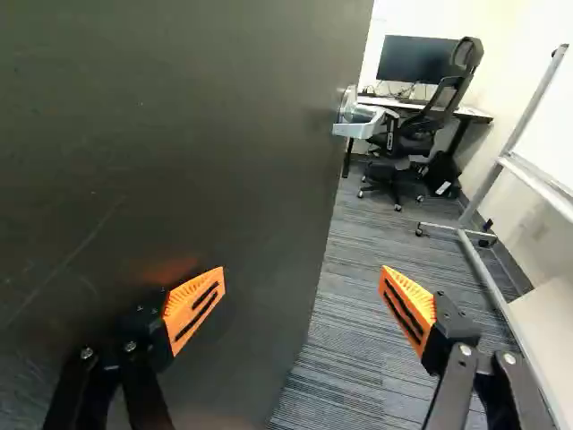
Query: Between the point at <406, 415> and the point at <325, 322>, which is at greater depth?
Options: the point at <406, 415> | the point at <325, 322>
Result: the point at <325, 322>
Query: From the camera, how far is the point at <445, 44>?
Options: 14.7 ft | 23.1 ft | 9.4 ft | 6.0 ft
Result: 6.0 ft
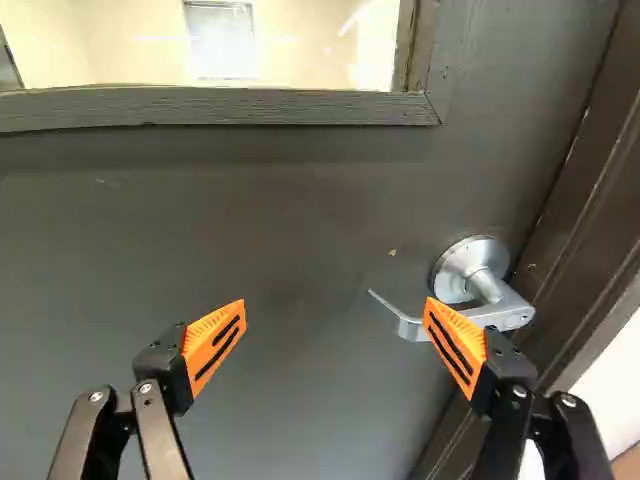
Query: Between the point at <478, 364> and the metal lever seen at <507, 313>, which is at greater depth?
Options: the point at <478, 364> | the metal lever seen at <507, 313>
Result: the metal lever seen at <507, 313>
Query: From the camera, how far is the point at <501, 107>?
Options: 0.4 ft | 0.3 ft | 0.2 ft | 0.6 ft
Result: 0.6 ft
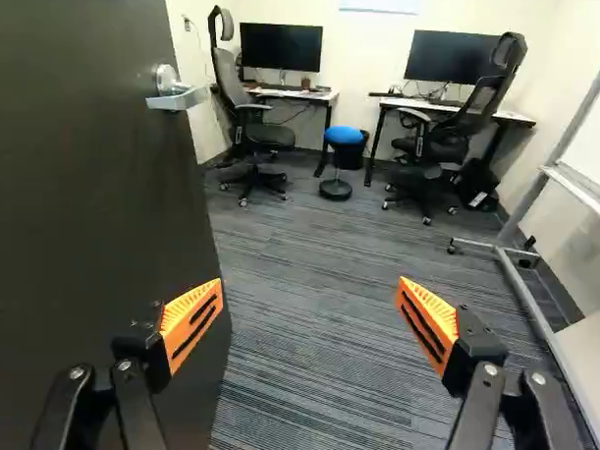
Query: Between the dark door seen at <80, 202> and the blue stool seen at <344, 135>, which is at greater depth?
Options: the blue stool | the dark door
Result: the blue stool
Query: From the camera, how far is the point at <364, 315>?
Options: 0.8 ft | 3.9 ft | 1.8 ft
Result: 3.9 ft
